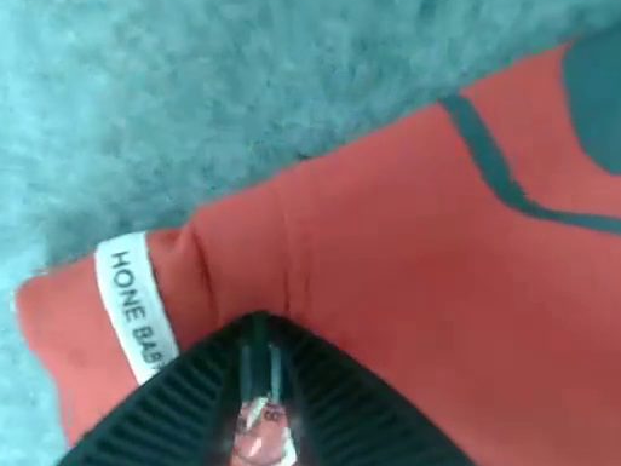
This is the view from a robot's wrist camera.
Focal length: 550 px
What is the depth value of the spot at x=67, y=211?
About 0.120 metres
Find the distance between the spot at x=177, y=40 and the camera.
About 0.111 metres
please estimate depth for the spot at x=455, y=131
About 0.111 metres
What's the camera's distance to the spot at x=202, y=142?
About 0.116 metres
